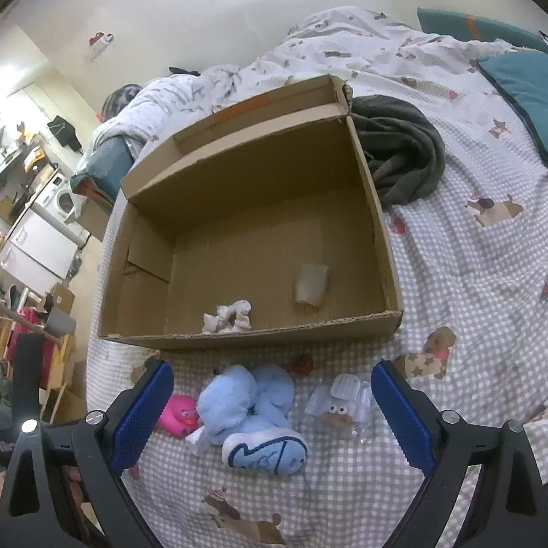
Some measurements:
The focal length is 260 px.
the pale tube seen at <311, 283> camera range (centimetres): 24.5
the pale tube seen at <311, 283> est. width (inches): 1.2
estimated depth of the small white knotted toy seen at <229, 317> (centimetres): 26.7
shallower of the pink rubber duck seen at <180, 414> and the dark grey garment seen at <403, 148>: pink rubber duck
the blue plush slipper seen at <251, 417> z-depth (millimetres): 181
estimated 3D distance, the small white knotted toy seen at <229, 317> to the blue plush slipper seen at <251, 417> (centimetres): 11.4
